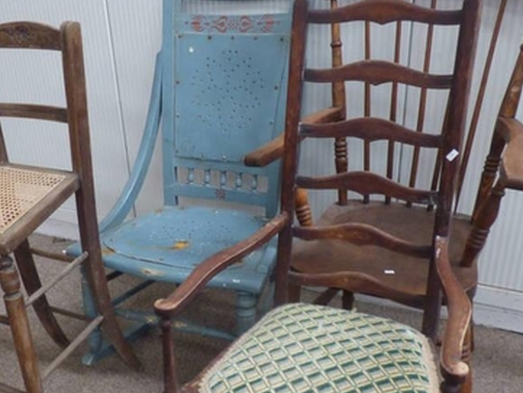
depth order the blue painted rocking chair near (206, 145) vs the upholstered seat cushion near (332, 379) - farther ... blue painted rocking chair
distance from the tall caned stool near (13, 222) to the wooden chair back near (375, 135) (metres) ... 0.72
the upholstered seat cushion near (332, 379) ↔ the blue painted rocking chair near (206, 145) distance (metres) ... 0.87
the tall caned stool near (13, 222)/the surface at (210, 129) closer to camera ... tall caned stool near (13, 222)
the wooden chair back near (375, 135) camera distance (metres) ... 1.77
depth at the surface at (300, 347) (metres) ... 1.68
